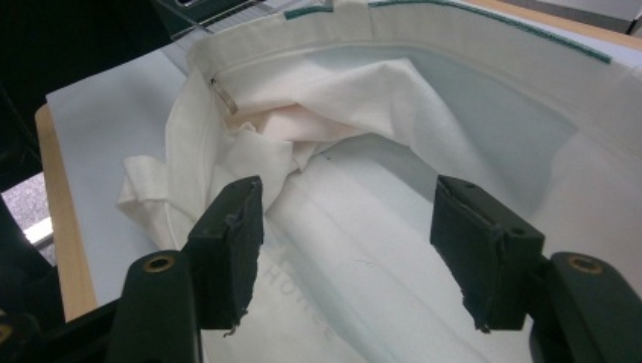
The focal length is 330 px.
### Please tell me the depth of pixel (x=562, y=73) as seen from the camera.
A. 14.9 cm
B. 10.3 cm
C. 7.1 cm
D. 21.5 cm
A. 14.9 cm

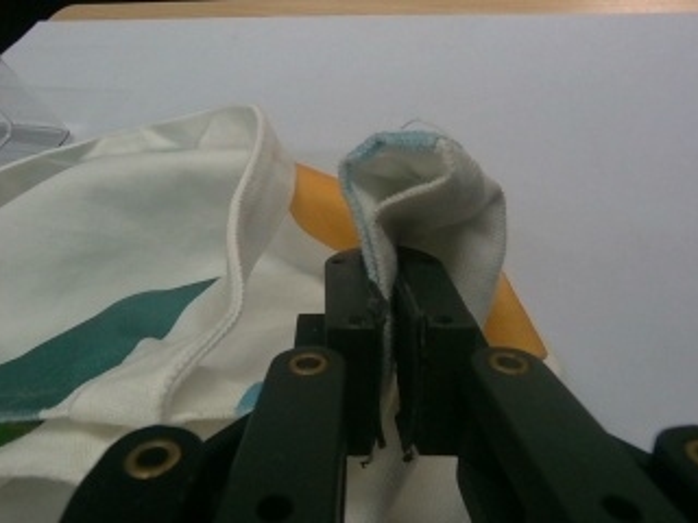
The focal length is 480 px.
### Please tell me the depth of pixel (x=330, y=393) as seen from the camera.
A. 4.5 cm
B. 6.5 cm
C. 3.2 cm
B. 6.5 cm

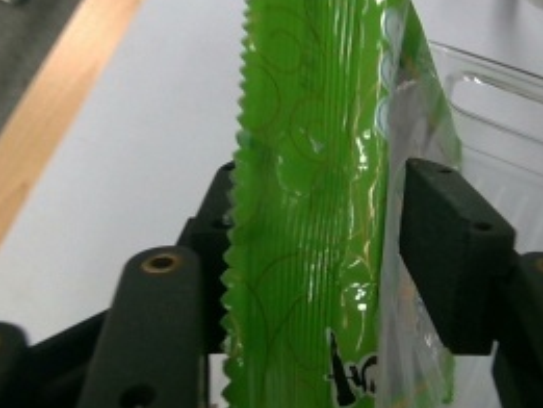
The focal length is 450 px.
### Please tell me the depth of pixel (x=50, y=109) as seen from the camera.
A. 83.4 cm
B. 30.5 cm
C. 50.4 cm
B. 30.5 cm

